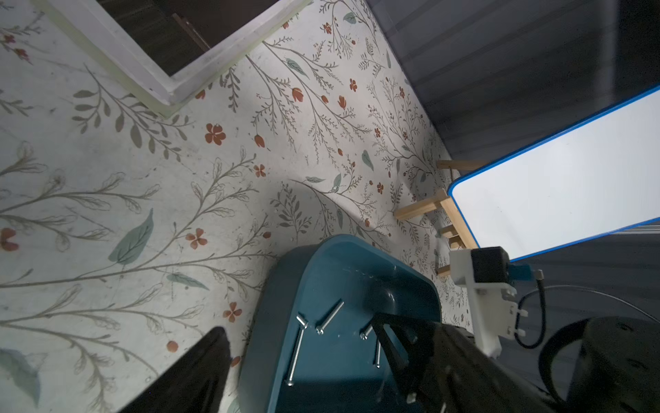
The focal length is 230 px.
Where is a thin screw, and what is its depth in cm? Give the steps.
Location: (338, 307)
Edge pixels: (317, 332), (344, 302)
Span in pixels = sqrt((344 - 317)^2 + (332 - 302)^2) = 40 px
Real span ≈ 4.2 cm
Depth = focal length * real span / span in pixels = 230 * 4.2 / 40 = 24.1 cm
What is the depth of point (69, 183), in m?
0.130
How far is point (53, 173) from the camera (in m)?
0.126
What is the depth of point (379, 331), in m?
0.248
